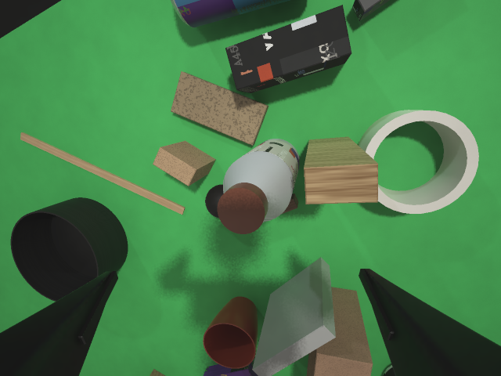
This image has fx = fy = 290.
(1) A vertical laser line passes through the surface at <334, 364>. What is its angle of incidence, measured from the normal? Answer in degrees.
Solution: 0 deg
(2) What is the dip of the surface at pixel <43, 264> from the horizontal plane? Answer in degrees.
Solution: 88 deg
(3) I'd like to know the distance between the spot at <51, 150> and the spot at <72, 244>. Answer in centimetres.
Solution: 13.9 centimetres
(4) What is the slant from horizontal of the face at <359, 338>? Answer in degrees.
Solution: 90 deg
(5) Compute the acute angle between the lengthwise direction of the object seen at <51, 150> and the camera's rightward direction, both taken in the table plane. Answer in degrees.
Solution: 21 deg
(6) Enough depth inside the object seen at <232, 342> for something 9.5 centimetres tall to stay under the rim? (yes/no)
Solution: no
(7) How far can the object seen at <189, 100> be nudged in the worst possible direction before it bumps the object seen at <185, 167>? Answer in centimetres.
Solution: 2.8 centimetres
